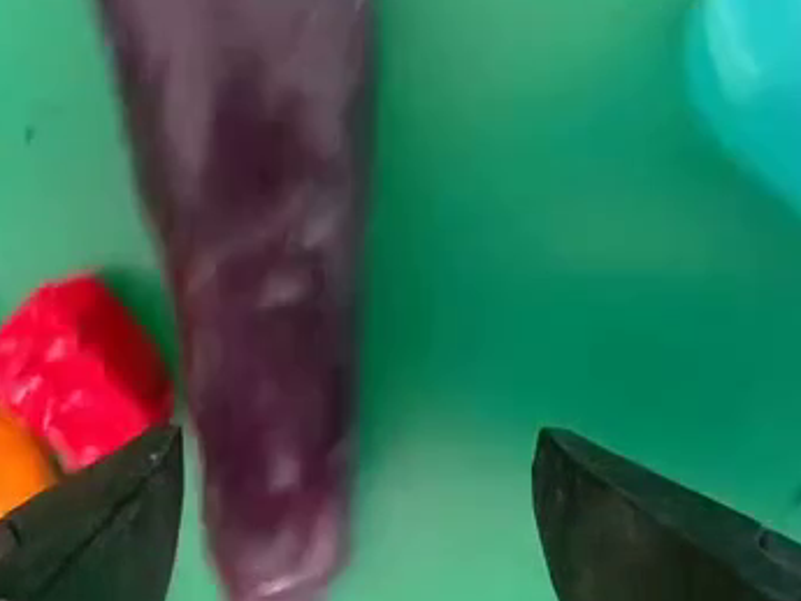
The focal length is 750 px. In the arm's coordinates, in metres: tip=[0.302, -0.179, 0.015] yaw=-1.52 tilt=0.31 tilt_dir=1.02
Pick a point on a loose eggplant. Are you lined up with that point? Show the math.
Loose eggplant: pixel (242, 295)
Where the gripper would land: (392, 402)
Offset right in the picture ≈ -0.017 m
Offset up in the picture ≈ 0.024 m
Picture right, in the arm's axes = (cos(yaw), sin(yaw)) = (cos(-1.52), sin(-1.52)) = (0.051, -0.999)
Picture up, in the arm's axes = (-sin(yaw), cos(yaw)) = (0.999, 0.051)
Move = offset right · picture right + offset up · picture up = -0.017 · (0.051, -0.999) + 0.024 · (0.999, 0.051) = (0.023, 0.018) m
Goal = tip + move = (0.302, -0.179) + (0.023, 0.018) = (0.325, -0.161) m
Length of the move = √(0.023² + 0.018²) = 0.029 m
Lined up (within 0.02 m)? 0.029 ≥ 0.02, so no
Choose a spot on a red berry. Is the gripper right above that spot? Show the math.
Red berry: pixel (80, 363)
Where the gripper would land: (392, 402)
Offset right in the picture ≈ -0.049 m
Offset up in the picture ≈ 0.010 m
Picture right, in the arm's axes = (cos(yaw), sin(yaw)) = (cos(-1.52), sin(-1.52)) = (0.051, -0.999)
Picture up, in the arm's axes = (-sin(yaw), cos(yaw)) = (0.999, 0.051)
Move = offset right · picture right + offset up · picture up = -0.049 · (0.051, -0.999) + 0.010 · (0.999, 0.051) = (0.007, 0.049) m
Goal = tip + move = (0.302, -0.179) + (0.007, 0.049) = (0.309, -0.130) m
Length of the move = √(0.007² + 0.049²) = 0.049 m
Lined up (within 0.02 m)? 0.049 ≥ 0.02, so no
